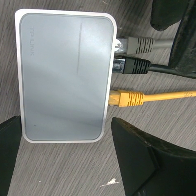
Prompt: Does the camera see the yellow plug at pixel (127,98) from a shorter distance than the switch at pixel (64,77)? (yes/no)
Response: no

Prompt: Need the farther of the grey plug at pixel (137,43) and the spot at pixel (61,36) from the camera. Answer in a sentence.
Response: Of the two, the grey plug at pixel (137,43) and the spot at pixel (61,36), the farther is the grey plug at pixel (137,43).

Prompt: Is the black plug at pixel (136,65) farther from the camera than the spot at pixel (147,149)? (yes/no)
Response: yes

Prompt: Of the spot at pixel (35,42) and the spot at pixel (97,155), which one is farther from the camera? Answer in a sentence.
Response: Between the spot at pixel (97,155) and the spot at pixel (35,42), the more distant from the lens is the spot at pixel (97,155).

